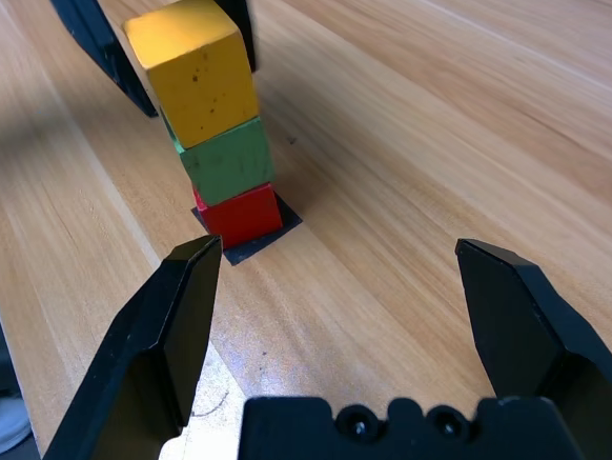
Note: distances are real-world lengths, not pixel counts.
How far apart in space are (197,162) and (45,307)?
13.2 cm

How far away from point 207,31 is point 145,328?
12.3cm

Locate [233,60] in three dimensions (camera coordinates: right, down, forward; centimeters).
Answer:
(-2.8, -6.7, 16.4)

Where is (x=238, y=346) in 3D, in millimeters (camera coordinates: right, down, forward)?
(-34, 59, 209)

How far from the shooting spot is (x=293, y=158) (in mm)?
279

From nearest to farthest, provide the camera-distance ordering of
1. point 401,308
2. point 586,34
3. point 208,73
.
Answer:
point 208,73
point 401,308
point 586,34

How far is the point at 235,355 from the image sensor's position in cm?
20.7

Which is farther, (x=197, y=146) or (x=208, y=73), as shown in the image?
(x=197, y=146)

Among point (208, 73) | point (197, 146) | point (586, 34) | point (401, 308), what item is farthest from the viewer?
point (586, 34)

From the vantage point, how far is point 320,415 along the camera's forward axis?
2.37 inches

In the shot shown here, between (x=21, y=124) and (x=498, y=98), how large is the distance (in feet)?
1.212

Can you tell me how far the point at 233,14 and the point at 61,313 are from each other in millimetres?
183

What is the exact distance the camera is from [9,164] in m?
0.309

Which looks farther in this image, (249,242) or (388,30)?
(388,30)

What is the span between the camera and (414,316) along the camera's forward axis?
0.208 m

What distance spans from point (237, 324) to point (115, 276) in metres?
0.083

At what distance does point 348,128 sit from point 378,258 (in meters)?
0.105

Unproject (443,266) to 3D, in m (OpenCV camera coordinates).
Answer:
(0.073, 0.020, 0.221)

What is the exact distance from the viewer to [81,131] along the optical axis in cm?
32.1

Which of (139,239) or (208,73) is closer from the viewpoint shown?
(208,73)

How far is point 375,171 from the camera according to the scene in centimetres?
26.4

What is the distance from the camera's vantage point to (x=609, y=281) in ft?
0.673

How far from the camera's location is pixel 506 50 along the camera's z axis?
31.5cm
